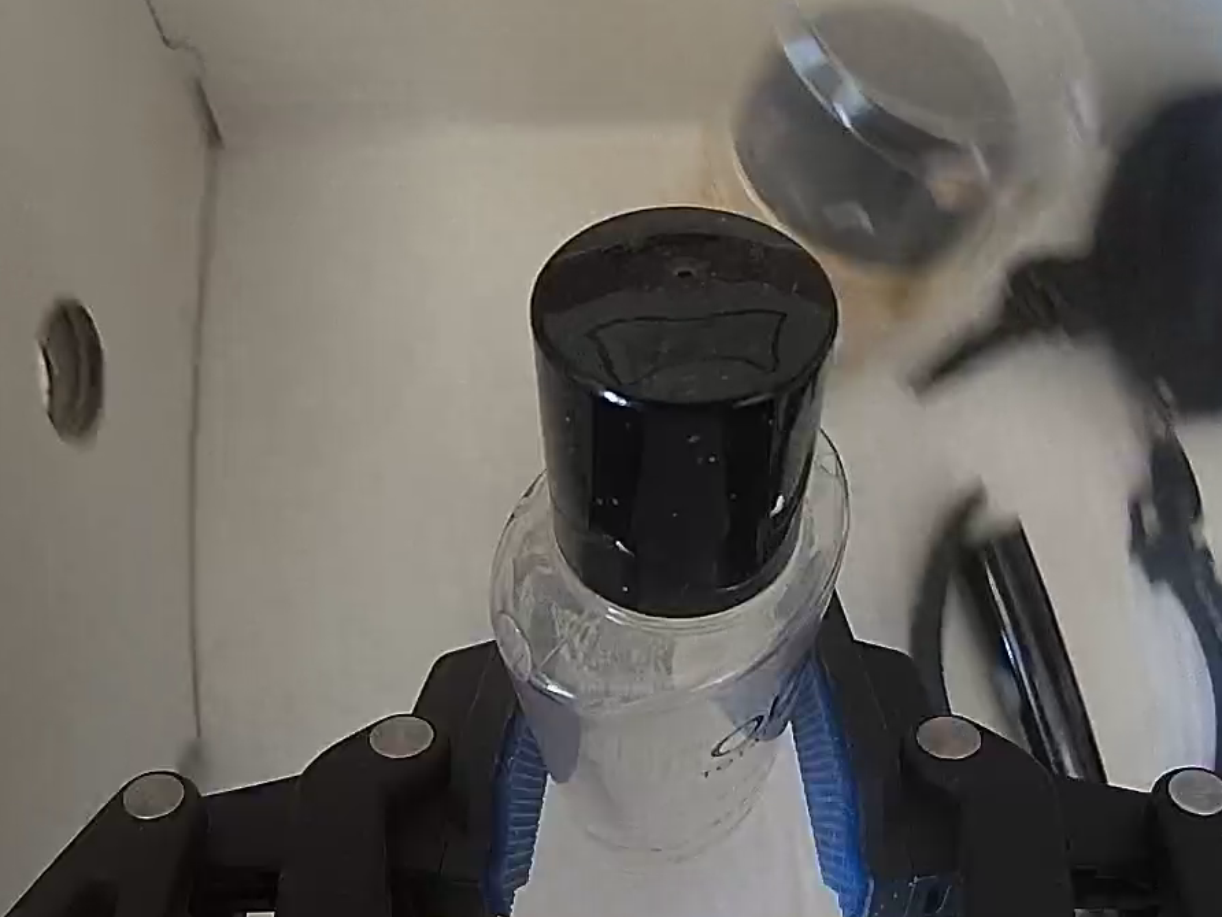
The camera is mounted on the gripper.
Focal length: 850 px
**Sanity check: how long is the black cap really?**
38 mm

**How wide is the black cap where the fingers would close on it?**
22 mm

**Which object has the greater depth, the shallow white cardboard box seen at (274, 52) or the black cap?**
The shallow white cardboard box

